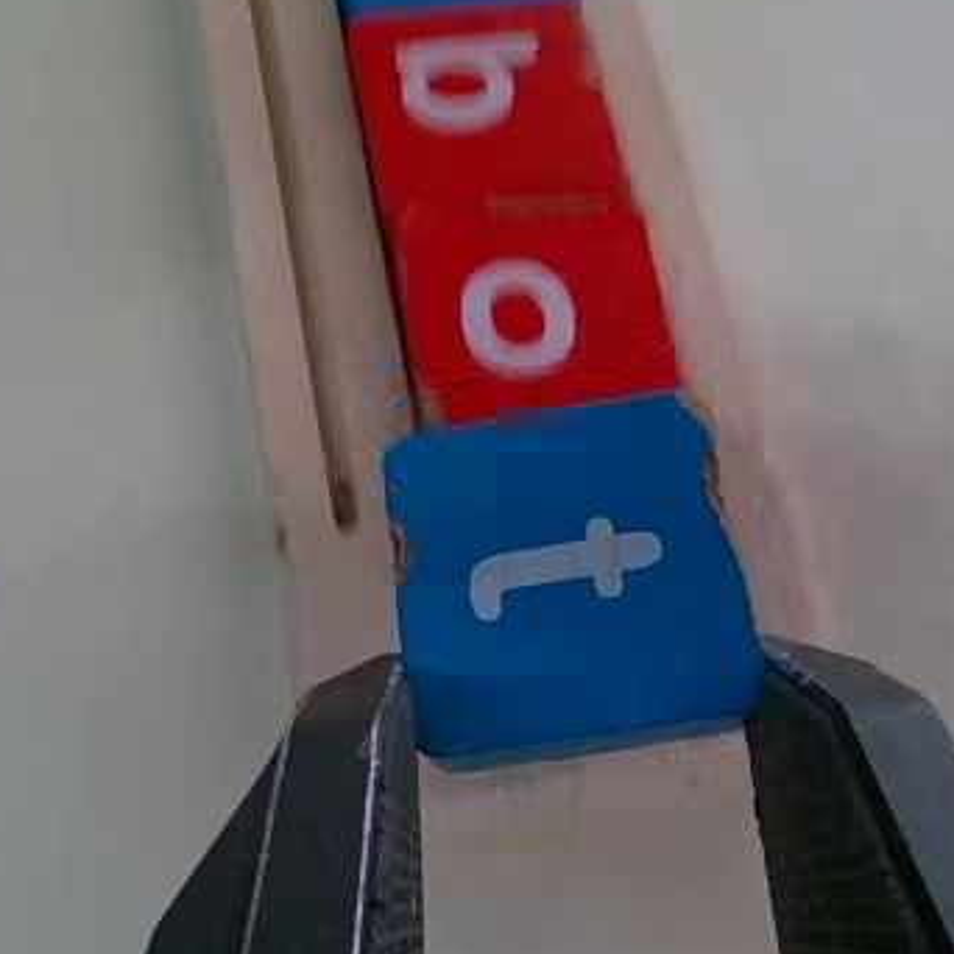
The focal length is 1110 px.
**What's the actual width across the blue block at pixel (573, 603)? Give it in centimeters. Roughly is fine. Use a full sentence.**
Edge to edge, the blue block at pixel (573, 603) spans 3 cm.

